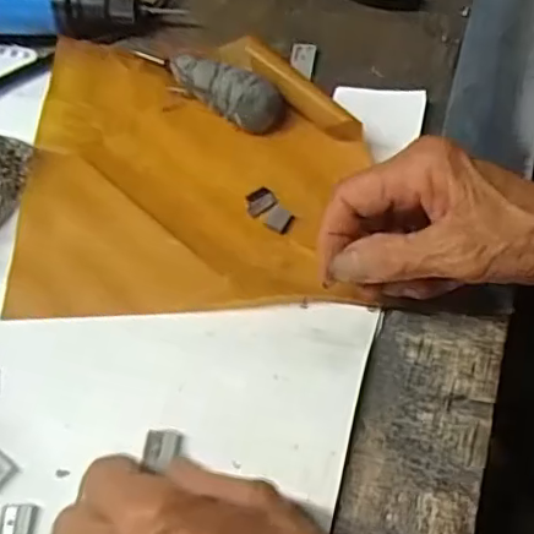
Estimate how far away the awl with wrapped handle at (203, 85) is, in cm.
38.6
